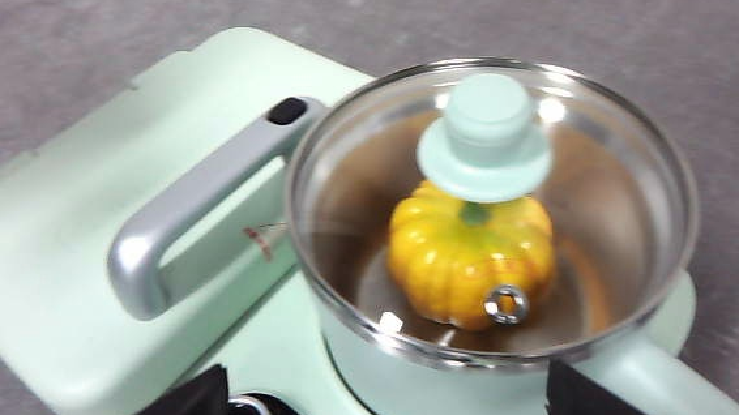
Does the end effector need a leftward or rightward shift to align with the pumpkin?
right
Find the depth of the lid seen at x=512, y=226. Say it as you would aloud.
twenty-seven centimetres
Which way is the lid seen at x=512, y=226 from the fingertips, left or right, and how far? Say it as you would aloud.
right by six centimetres
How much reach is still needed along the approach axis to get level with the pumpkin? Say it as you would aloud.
fourteen centimetres
